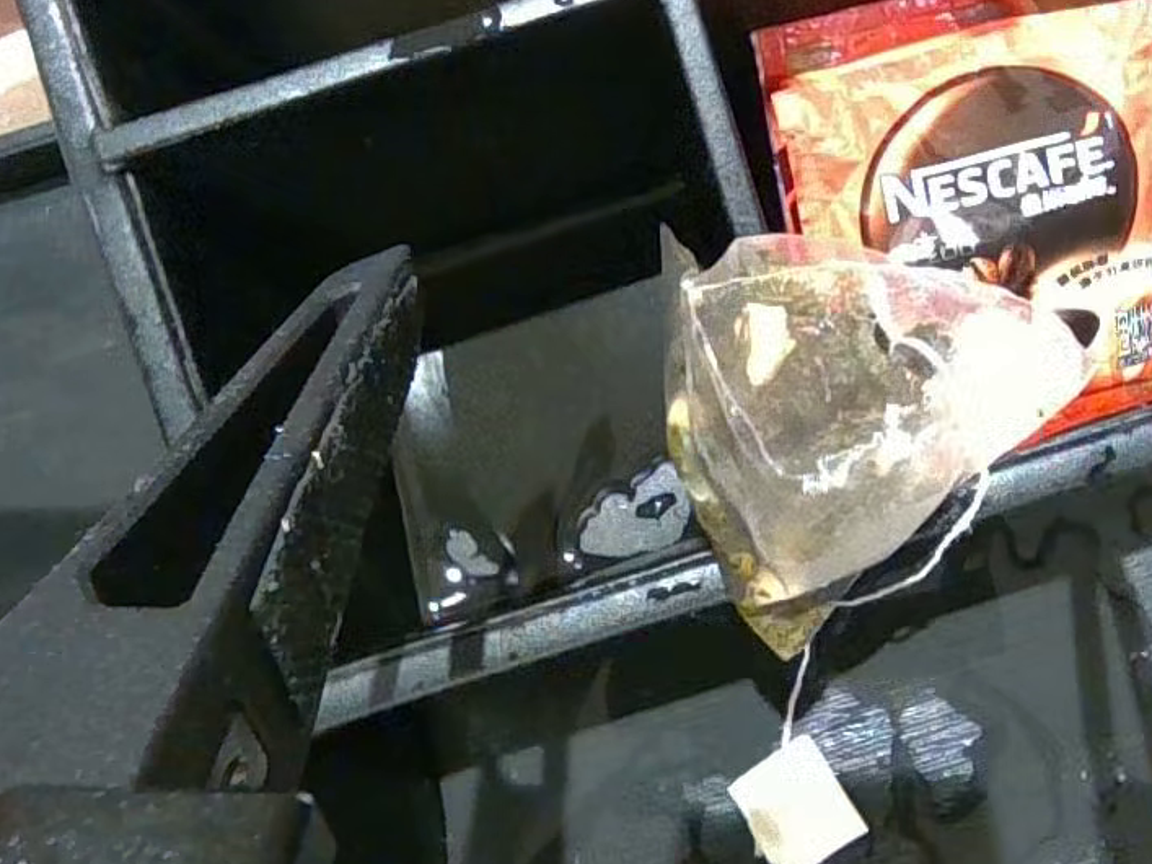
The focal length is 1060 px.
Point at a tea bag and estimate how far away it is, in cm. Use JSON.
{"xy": [841, 408], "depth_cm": 12.5}
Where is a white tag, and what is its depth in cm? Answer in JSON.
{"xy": [802, 807], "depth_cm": 19.3}
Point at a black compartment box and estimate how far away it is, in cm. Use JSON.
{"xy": [77, 48], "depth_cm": 13.6}
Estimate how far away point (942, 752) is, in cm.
19.6
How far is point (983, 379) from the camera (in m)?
0.131
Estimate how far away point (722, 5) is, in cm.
15.0
